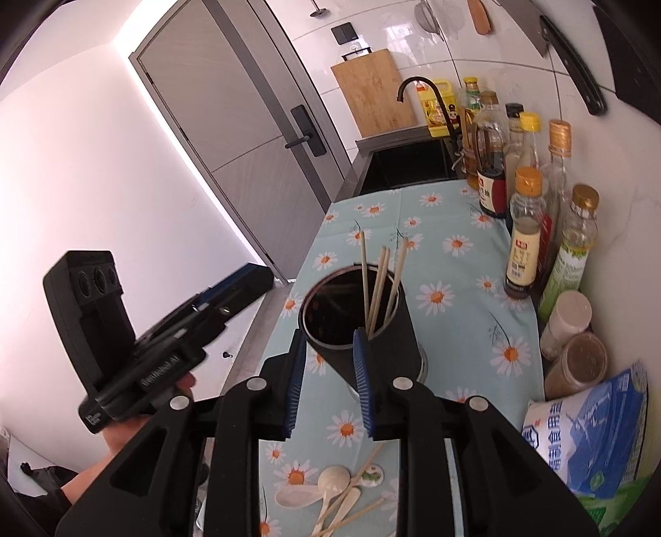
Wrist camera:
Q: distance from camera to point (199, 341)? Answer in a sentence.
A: The depth is 117 millimetres.
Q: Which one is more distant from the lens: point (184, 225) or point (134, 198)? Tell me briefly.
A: Looks like point (184, 225).
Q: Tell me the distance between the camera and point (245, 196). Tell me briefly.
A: About 1497 millimetres.
